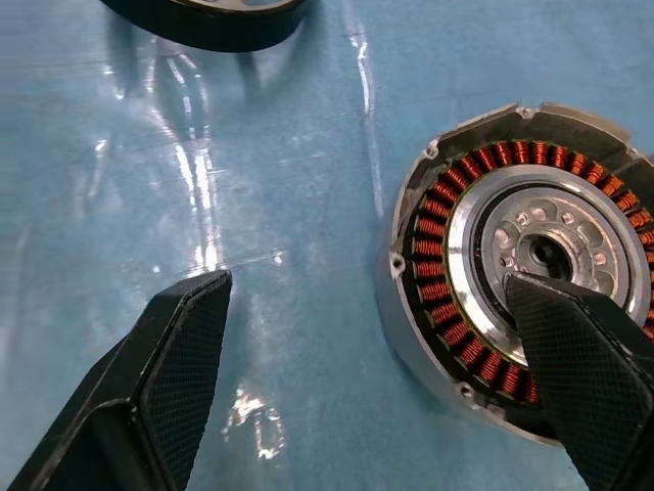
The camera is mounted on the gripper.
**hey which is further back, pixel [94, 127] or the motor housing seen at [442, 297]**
pixel [94, 127]

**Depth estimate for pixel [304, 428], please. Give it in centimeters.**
about 11.6 centimeters

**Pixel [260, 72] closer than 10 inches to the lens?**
yep

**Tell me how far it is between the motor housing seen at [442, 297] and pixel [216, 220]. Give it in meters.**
about 0.074 meters

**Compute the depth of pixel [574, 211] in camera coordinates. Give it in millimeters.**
about 114 millimeters

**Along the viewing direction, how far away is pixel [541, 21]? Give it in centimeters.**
about 18.2 centimeters

